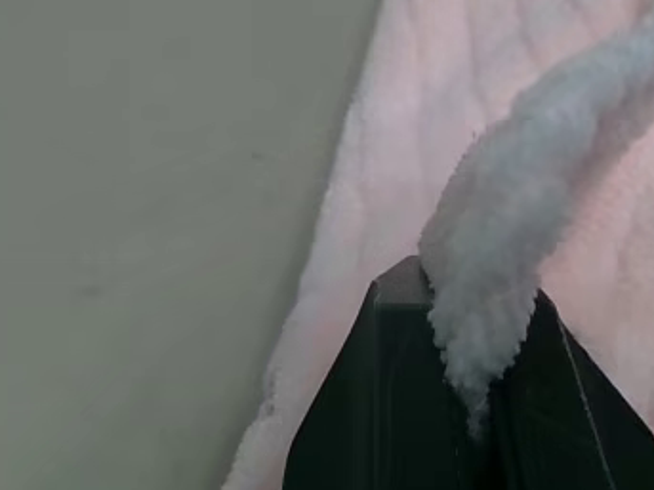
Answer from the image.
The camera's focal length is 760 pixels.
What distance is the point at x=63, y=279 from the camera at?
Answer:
About 0.21 m.
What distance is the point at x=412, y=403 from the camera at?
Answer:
About 0.06 m.
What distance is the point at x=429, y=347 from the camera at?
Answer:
About 0.07 m.
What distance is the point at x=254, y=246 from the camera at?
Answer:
About 0.18 m.
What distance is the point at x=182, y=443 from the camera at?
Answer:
About 0.16 m.
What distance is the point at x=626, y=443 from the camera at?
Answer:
About 0.06 m.
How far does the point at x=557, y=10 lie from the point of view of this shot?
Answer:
About 0.14 m.
